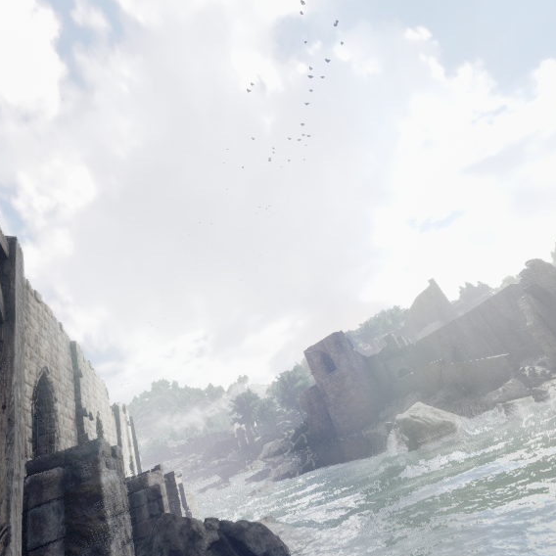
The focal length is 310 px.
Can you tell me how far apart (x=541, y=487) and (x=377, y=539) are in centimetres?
672

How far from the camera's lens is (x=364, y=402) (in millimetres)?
36489

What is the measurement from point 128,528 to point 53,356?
8407 millimetres

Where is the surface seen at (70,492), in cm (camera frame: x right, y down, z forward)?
(-333, 347, 480)

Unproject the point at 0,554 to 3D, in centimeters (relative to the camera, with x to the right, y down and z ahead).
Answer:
(-167, 167, 177)

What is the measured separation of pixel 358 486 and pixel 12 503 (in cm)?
2477

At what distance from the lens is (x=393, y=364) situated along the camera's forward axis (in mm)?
41779

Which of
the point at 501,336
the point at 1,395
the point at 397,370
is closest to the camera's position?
the point at 1,395

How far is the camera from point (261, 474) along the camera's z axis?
37.5 meters

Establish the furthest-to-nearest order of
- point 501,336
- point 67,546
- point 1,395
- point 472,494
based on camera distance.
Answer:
point 501,336
point 472,494
point 67,546
point 1,395

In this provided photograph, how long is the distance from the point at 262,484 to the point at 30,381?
31538mm

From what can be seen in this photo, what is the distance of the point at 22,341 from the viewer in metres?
2.64

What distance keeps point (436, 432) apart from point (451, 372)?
1148 cm

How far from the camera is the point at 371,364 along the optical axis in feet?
133

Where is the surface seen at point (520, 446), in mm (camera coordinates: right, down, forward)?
(12432, 8744, 16176)

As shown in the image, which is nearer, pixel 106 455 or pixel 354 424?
pixel 106 455

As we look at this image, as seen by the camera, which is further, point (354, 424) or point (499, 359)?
point (354, 424)

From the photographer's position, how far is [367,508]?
16247 millimetres

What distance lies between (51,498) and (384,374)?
3995cm

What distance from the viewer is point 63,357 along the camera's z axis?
13.0 m

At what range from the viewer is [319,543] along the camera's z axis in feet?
35.3

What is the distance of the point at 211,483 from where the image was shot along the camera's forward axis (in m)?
42.2

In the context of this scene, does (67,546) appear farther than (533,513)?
No
